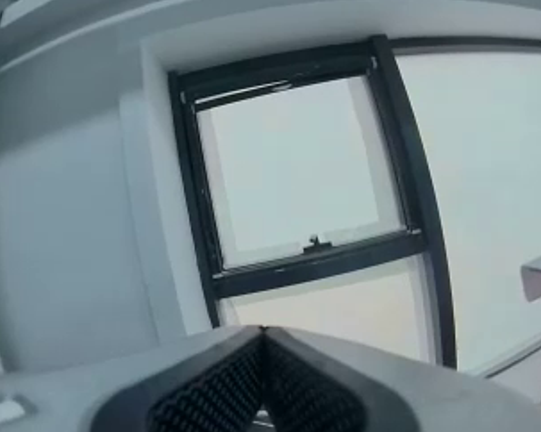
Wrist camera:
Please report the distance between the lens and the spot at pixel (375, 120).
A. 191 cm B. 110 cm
B. 110 cm
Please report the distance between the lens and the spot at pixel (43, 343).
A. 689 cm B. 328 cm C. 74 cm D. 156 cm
C. 74 cm
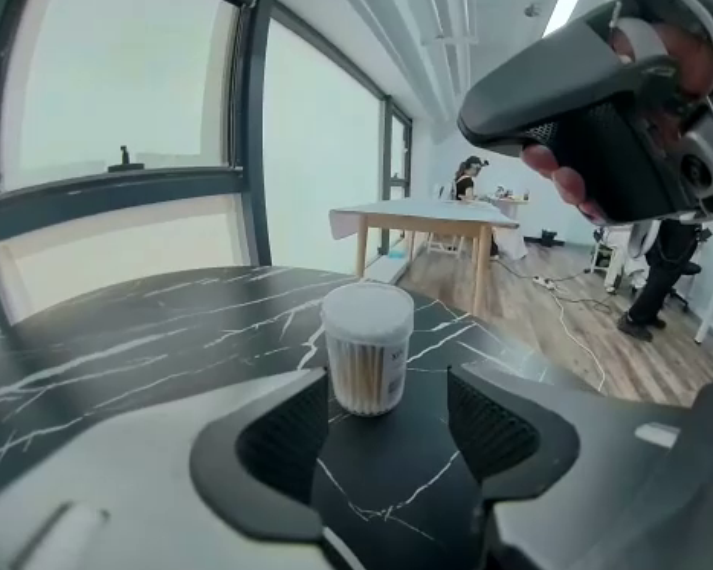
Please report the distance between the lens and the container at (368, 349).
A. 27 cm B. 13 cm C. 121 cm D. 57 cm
B. 13 cm
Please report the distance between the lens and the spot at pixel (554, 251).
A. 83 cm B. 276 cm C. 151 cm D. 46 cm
B. 276 cm
